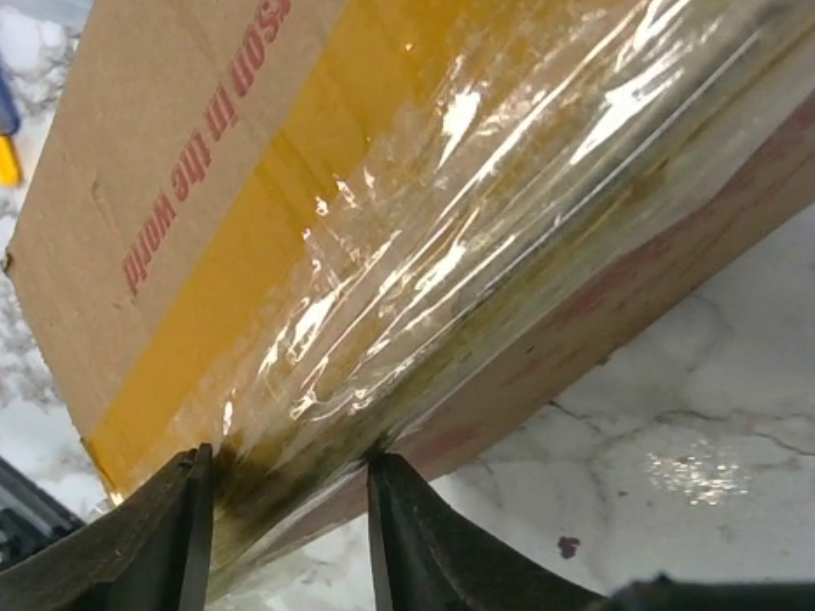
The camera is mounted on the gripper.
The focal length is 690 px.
Tell me if the box at (355, 199) is further right than the fingers. (yes/no) Yes
If the end effector travels 30 mm straight along where it's pointed, does it stop short of the box at (355, 199)? (yes/no) No
